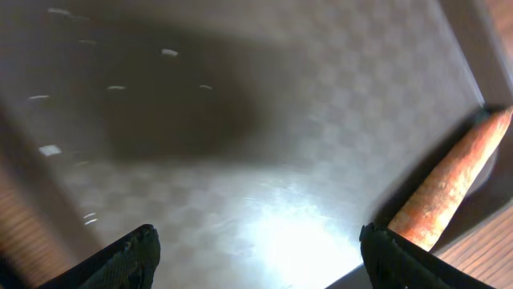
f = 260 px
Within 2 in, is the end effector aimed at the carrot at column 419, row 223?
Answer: No
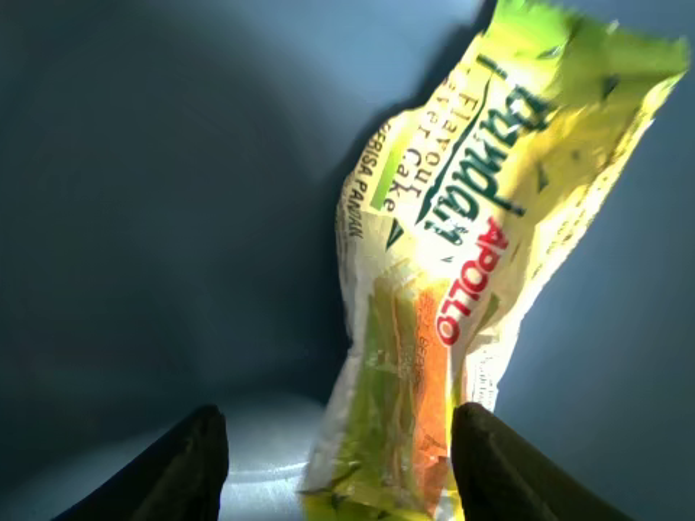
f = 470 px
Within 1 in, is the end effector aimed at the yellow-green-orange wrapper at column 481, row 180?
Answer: No
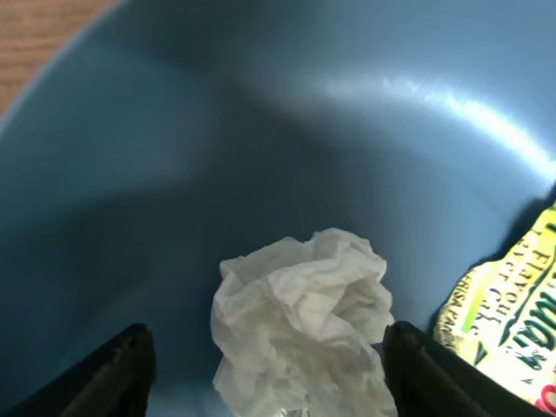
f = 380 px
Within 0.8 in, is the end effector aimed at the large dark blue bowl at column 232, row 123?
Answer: No
